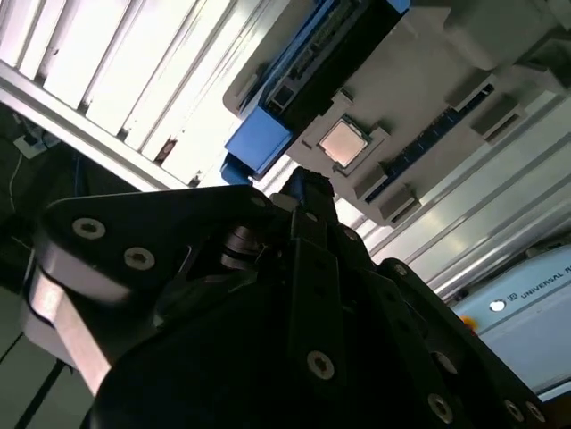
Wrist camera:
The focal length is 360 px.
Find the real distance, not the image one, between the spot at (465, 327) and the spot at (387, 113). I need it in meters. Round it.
From the spot at (465, 327) to the spot at (387, 113) it is 0.24 meters.
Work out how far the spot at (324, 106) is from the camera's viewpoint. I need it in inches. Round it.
Along the camera's viewing axis, the spot at (324, 106) is 6 inches out.
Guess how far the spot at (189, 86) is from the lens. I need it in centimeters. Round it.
The spot at (189, 86) sits 31 centimeters from the camera.
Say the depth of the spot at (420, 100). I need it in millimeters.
From the lens, the spot at (420, 100) is about 301 millimeters away.
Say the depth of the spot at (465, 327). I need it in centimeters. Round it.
The spot at (465, 327) is at a depth of 10 centimeters.
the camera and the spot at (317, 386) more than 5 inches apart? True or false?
False
